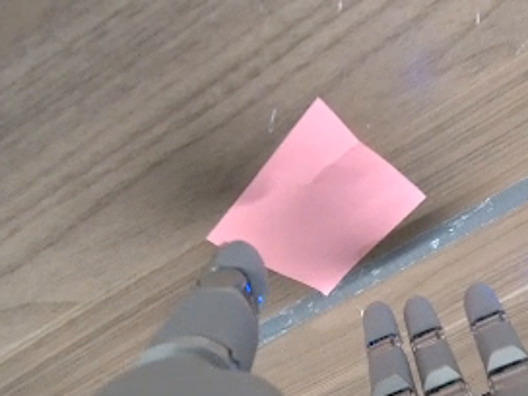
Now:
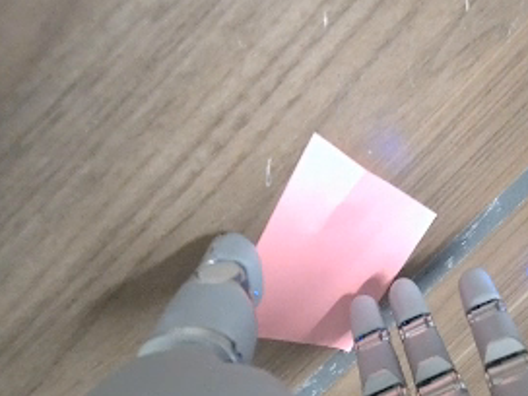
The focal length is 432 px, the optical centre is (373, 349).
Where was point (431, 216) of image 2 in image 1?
[421, 197]
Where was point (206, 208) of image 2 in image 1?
[214, 137]
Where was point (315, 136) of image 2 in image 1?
[318, 101]
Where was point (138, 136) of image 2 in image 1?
[164, 64]
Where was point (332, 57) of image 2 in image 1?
[343, 37]
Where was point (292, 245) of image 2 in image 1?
[284, 189]
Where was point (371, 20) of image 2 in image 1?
[383, 13]
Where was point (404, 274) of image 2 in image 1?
[389, 242]
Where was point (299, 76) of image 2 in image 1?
[311, 47]
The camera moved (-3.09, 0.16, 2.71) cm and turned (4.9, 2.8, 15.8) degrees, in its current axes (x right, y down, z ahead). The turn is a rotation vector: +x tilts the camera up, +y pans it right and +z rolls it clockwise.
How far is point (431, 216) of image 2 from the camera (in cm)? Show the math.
In image 1: (421, 197)
Lens distortion: small, but non-square pixels can throw off triangulation
Estimated depth ≈ 20.0 cm
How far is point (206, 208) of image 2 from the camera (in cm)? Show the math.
In image 1: (214, 137)
Lens distortion: small, but non-square pixels can throw off triangulation
Estimated depth ≈ 13.7 cm
